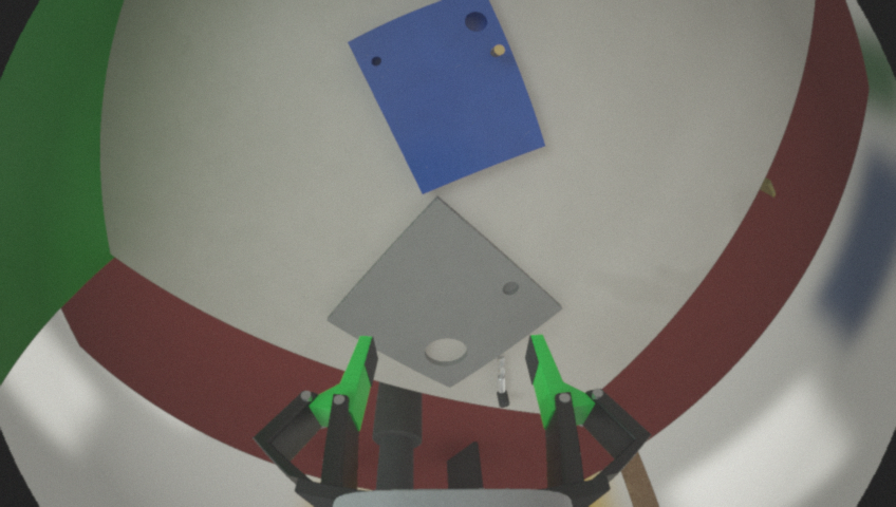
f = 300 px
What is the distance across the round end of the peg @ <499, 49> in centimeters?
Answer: roughly 0.8 cm
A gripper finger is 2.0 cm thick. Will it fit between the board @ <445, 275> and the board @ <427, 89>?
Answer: nope
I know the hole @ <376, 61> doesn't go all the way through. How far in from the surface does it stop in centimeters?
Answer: roughly 1.3 cm
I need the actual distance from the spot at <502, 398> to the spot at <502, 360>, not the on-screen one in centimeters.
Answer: roughly 8.2 cm
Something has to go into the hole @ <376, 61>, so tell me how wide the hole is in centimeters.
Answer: roughly 0.8 cm
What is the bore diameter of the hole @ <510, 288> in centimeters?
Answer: roughly 1.8 cm
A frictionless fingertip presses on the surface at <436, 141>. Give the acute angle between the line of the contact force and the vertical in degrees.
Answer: roughly 0 deg
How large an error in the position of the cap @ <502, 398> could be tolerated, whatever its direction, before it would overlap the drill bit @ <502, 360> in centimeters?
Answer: roughly 0.5 cm
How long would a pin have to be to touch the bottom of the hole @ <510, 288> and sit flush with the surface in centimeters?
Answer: roughly 0.7 cm
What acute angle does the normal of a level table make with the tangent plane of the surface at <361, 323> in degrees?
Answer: roughly 90 deg
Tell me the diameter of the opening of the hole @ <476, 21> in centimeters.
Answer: roughly 1.7 cm
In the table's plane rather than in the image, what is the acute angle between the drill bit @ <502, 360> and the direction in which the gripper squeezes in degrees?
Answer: roughly 83 deg
